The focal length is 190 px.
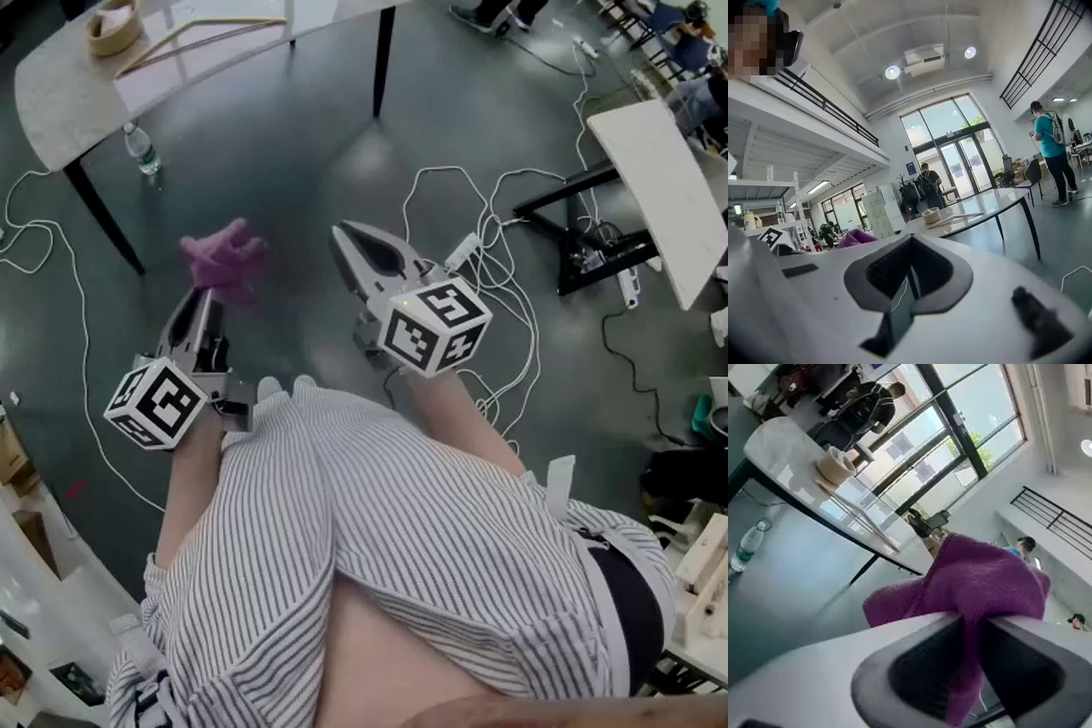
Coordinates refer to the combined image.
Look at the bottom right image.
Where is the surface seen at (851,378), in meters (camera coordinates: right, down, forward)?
(-1.074, -2.493, 2.428)

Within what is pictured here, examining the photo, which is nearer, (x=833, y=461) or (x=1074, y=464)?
(x=833, y=461)

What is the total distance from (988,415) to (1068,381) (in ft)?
7.129

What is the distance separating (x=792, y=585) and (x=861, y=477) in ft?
10.588

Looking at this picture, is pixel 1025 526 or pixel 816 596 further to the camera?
pixel 1025 526

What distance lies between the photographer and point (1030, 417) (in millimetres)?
3885

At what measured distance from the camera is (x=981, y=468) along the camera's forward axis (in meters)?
4.843

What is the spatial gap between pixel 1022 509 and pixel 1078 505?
172.2 cm

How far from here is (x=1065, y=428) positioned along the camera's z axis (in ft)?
13.325

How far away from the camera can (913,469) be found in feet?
14.378

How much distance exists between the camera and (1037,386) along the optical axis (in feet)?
9.873

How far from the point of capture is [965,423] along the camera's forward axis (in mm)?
3982

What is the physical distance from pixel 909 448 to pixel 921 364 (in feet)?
5.809

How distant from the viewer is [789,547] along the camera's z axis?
1650 mm

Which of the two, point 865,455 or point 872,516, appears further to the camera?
point 865,455

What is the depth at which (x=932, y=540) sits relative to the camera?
15.240 ft

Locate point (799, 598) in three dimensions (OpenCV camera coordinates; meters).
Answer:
(-0.822, 0.387, 1.424)
